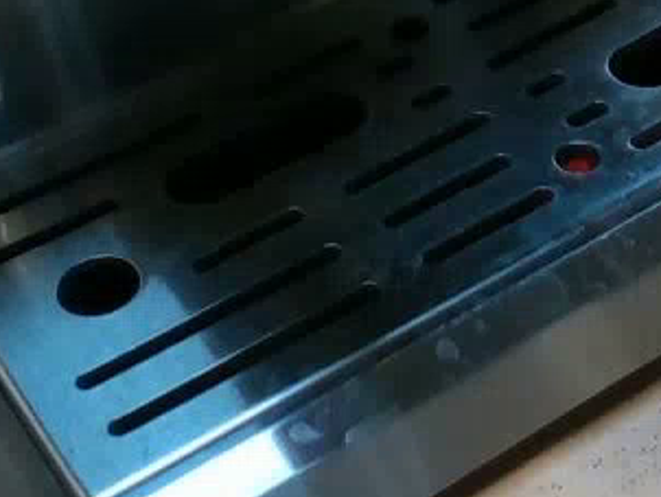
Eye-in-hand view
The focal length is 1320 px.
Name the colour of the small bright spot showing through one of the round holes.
Red
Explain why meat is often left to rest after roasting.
Resting lets the juices settle back into the meat so that fewer run out when it is cut.
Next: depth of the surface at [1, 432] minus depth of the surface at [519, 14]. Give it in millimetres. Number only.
-81
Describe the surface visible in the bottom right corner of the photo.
It is a pale, light-coloured surface with small dark specks.
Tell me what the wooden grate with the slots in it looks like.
The slotted grate is not wooden; it is shiny metal with long slots and round holes.
